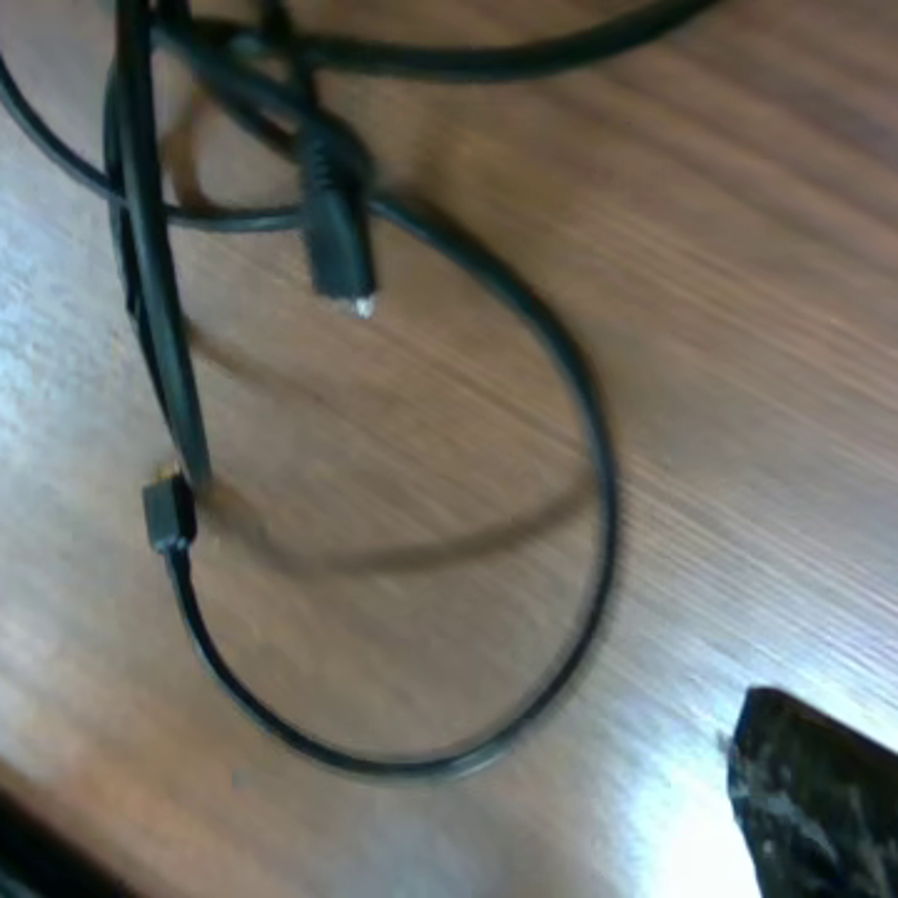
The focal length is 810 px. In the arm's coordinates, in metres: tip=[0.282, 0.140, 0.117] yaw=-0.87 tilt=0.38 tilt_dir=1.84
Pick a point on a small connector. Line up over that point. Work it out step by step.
Small connector: at (165, 495)
Going straight down, the gripper lands at: (515, 456)
Gap right in the image: about -0.103 m
Gap up in the image: about -0.022 m
Image right, in the arm's axes = (cos(yaw), sin(yaw)) = (cos(-0.87), sin(-0.87)) = (0.645, -0.764)
Image up, in the arm's axes = (-sin(yaw), cos(yaw)) = (0.764, 0.645)
Move = gap right * image right + gap up * image up = -0.103 * (0.645, -0.764) + (-0.022) * (0.764, 0.645) = (-0.083, 0.065) m
Target = tip + move = (0.282, 0.140) + (-0.083, 0.065) = (0.199, 0.205) m
Length of the move = sqrt((-0.083)^2 + 0.065^2) = 0.105 m
Already lined up (within 0.02 m)? 0.105 >= 0.02, so no
